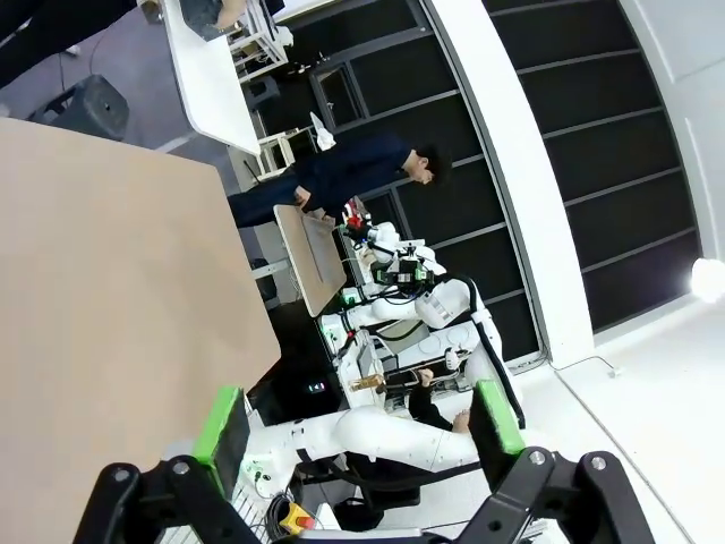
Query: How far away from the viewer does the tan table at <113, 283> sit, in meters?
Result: Maybe 0.58m.
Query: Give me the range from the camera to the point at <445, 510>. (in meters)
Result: The point at <445, 510> sits about 2.69m away.
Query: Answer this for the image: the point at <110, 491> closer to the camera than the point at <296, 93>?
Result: Yes
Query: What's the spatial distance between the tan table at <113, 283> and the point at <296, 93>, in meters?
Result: My estimate is 4.71m.
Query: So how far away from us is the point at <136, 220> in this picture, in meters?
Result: 0.69m, roughly.
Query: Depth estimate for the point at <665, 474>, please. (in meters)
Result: It's 2.09m away.
